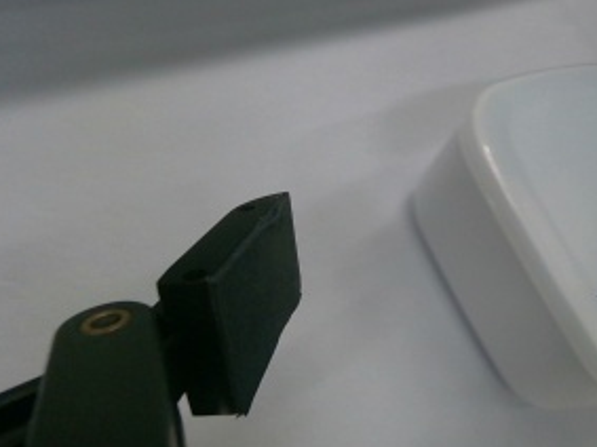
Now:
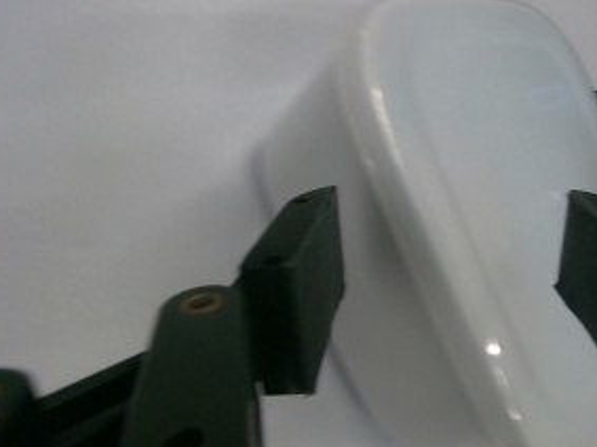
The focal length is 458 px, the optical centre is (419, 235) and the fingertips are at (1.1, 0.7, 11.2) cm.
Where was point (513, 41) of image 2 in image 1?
[590, 93]
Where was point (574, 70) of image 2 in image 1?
out of view
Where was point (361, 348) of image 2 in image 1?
[494, 331]
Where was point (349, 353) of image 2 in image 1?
[485, 334]
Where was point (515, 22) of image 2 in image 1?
[590, 78]
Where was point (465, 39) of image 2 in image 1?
[549, 100]
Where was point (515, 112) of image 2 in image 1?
[595, 145]
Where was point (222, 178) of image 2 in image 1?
[385, 222]
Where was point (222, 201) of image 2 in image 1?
[385, 238]
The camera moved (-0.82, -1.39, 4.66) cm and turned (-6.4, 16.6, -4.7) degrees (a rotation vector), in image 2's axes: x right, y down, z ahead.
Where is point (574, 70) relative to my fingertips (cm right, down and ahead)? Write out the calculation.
Same point in image 1: out of view, so can't triangulate
Estimated depth ≈ 16.6 cm
Right of the camera = (x − centre x) × depth ÷ focal length = (574 − 419) × 16.6 ÷ 458 = 5.6 cm
Down from the camera = (y − centre y) × depth ÷ focal length = (70 − 235) × 16.6 ÷ 458 = -6.0 cm
From the fingertips = (right, down, depth) − fingertips = (5.6, -6.0, 16.6) − (1.1, 0.7, 11.2) = (4.5, -6.7, 5.4) cm
If I closed now, would that point be between the fingertips? no
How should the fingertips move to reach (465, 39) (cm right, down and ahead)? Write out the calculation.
Same point in image 1: (549, 100)
Lens distortion: small
With the camera's turn undone = (549, 100) rotated by (6.4, -16.6, 4.7) degrees = (428, 55)
Disparity in x = 428 − 465 = -37 px
Pixels from centre = 428 − 419 = 9 px
Depth = (focal length × move right − pixels from centre × move ahead) ÷ disparity = (458 × (-0.82) − 9 × 4.66) ÷ (-37) = (-375.56 − 41.94) ÷ (-37) = -417.5 ÷ (-37) = 11.3 cm
Right of the camera = (x − centre x) × depth ÷ focal length = (465 − 419) × 11.3 ÷ 458 = 1.1 cm
Down from the camera = (y − centre y) × depth ÷ focal length = (39 − 235) × 11.3 ÷ 458 = -4.8 cm
From the fingertips = (right, down, depth) − fingertips = (1.1, -4.8, 11.3) − (1.1, 0.7, 11.2) = (0.0, -5.5, 0.1) cm
If I closed now, would that point be between the fingertips? no
